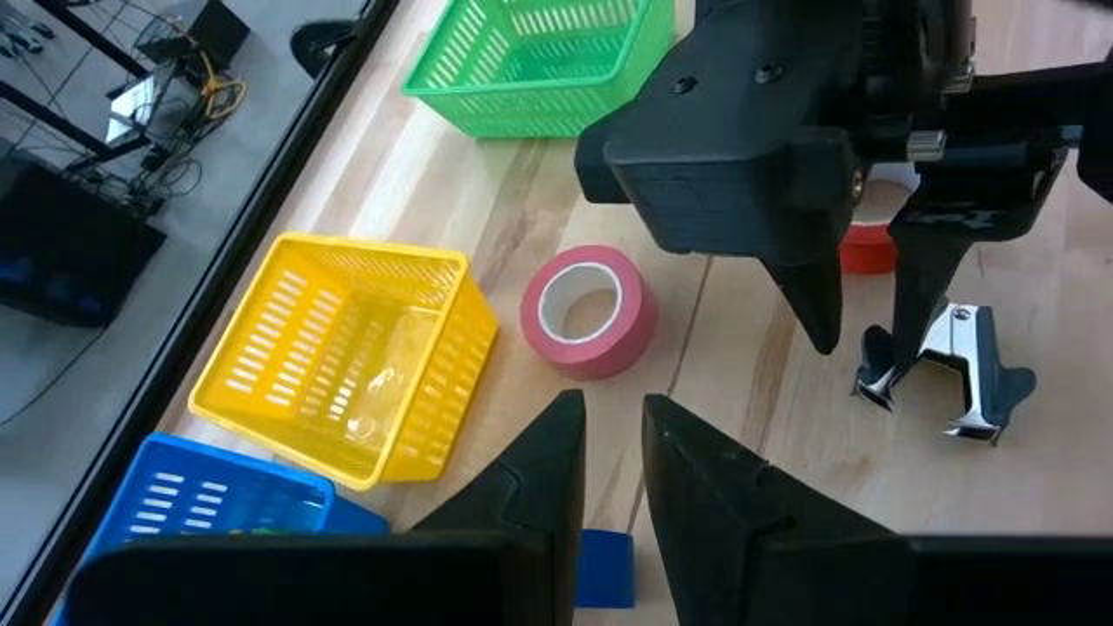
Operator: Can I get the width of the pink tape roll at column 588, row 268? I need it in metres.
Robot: I'd say 0.065 metres.
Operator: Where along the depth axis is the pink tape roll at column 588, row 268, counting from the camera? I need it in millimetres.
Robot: It's 274 millimetres away.
